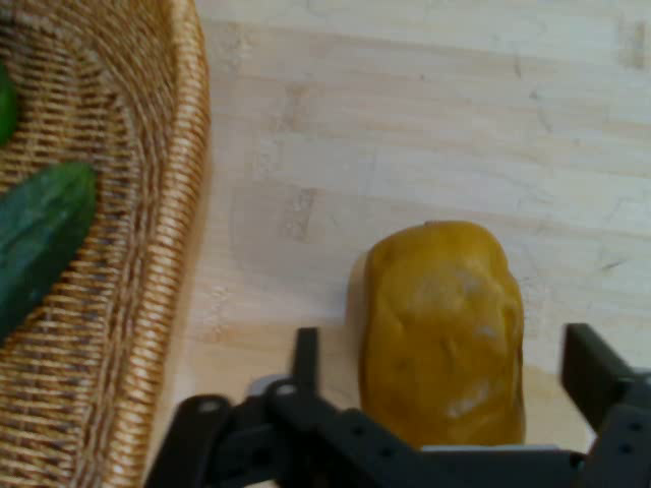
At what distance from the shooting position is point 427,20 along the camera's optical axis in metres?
0.271

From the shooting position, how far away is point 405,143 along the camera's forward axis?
0.258 meters

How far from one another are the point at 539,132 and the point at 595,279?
0.064 meters

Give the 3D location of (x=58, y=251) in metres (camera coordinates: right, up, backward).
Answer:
(-0.099, -0.003, -0.229)

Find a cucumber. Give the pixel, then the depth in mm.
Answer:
(36, 234), 221 mm

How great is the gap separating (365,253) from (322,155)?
1.83 inches

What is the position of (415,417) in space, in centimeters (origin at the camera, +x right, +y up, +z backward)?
(2.7, -5.3, -18.8)

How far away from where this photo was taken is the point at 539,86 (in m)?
0.259

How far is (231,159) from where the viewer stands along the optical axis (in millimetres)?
262

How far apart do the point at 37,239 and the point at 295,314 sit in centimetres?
9.8

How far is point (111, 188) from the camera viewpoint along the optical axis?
0.256 m

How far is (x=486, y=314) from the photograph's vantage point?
7.49 inches

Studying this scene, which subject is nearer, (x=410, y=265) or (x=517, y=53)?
(x=410, y=265)

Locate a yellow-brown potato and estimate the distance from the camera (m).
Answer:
(444,324), 0.190 m

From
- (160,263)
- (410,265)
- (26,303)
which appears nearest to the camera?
(160,263)

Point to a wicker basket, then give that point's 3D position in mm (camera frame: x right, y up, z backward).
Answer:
(152, 253), at (-50, -3, -177)

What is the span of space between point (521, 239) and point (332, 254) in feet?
0.247

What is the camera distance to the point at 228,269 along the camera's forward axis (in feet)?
0.823

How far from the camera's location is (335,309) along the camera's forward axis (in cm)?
24.3

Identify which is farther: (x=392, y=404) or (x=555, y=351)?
(x=555, y=351)
